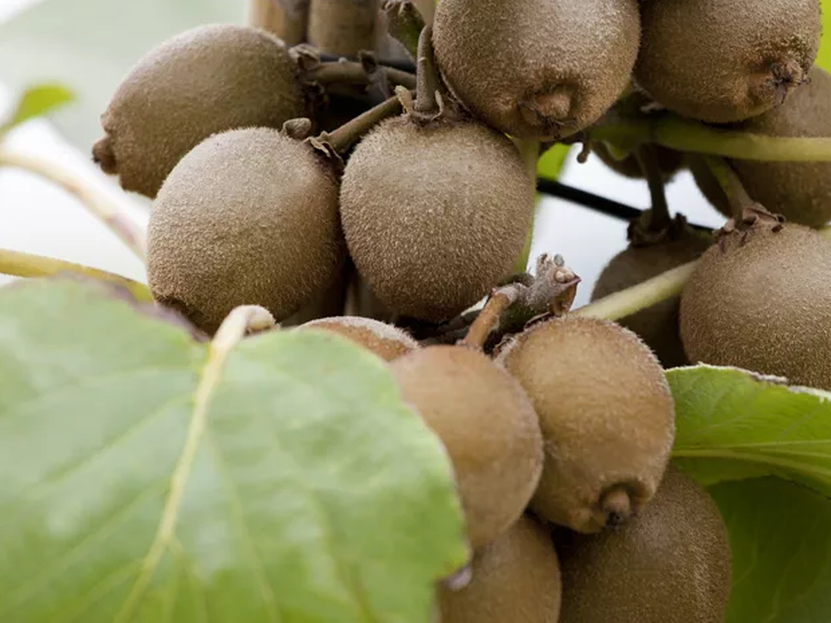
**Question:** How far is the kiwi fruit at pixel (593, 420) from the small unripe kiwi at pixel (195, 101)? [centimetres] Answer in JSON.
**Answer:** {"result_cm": 14.9}

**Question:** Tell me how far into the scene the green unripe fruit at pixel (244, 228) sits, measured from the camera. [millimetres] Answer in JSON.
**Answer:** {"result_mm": 444}

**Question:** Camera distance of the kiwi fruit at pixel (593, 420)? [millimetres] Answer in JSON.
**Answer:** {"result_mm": 412}

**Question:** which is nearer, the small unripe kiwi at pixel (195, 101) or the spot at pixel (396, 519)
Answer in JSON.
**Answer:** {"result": "spot at pixel (396, 519)"}

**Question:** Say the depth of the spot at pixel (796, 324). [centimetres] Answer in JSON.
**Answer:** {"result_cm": 46.8}

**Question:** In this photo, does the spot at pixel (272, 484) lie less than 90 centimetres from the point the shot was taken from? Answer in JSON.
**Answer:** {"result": true}

